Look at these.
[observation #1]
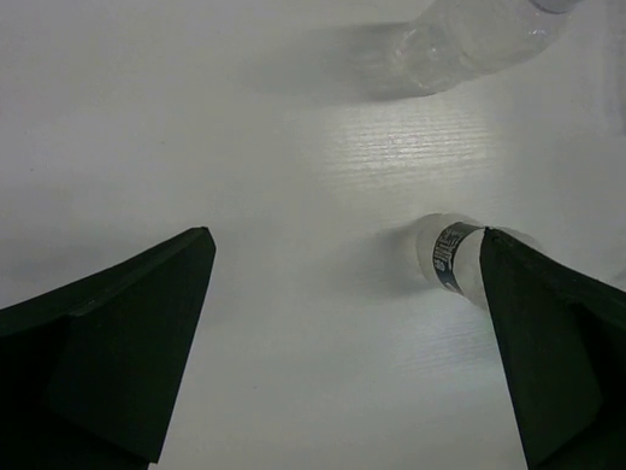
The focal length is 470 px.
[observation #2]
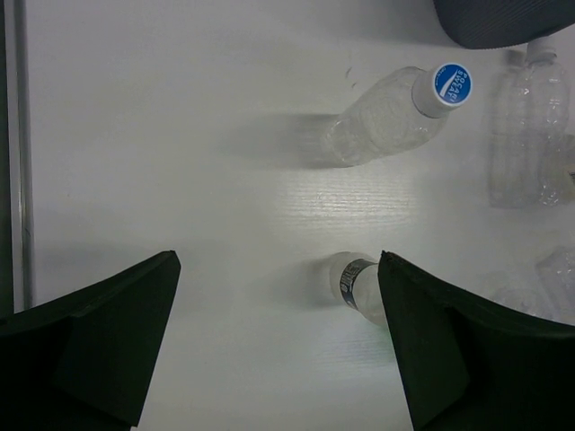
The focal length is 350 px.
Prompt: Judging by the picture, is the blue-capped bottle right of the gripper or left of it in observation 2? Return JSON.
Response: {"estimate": "right"}

